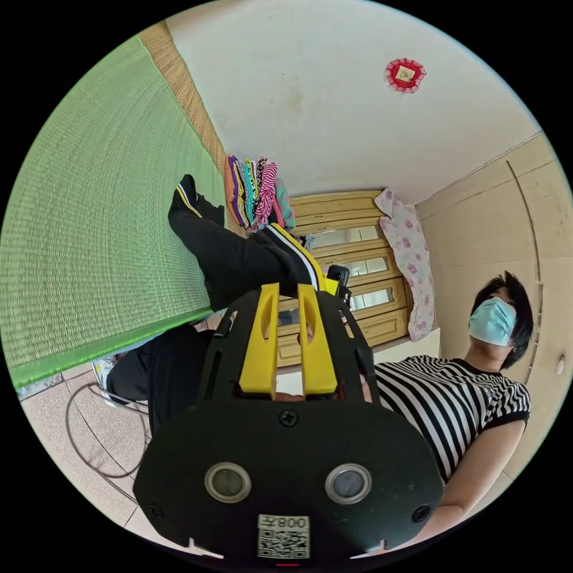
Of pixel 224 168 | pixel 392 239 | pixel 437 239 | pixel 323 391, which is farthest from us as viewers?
pixel 437 239

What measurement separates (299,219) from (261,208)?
877 mm

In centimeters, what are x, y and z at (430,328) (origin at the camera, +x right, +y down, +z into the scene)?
(183.5, 48.3, 172.1)

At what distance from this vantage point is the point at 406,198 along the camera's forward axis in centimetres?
205.6

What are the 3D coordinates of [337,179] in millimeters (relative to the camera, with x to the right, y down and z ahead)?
(476, -1136, 1441)

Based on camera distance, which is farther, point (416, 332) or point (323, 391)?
point (416, 332)

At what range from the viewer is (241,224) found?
988mm

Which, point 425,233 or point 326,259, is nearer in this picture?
point 326,259

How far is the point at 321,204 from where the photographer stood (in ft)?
5.395

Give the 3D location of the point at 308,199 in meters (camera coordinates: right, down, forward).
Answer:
(0.198, -0.996, 1.644)

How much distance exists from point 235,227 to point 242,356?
3.231 ft

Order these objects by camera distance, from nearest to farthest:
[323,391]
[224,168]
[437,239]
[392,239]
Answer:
[323,391]
[224,168]
[392,239]
[437,239]

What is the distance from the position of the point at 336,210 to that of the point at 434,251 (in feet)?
6.844

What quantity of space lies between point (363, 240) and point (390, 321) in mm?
984

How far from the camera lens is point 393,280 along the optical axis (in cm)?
174.3

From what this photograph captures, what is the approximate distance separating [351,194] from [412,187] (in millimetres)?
984

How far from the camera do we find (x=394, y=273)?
1.738 metres

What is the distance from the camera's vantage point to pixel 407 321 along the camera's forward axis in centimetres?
176.5

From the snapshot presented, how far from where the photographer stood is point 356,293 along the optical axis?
171.8 centimetres

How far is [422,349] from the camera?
67.20 inches

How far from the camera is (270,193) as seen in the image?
819 millimetres

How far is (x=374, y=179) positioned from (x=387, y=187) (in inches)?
13.50

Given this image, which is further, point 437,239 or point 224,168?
point 437,239
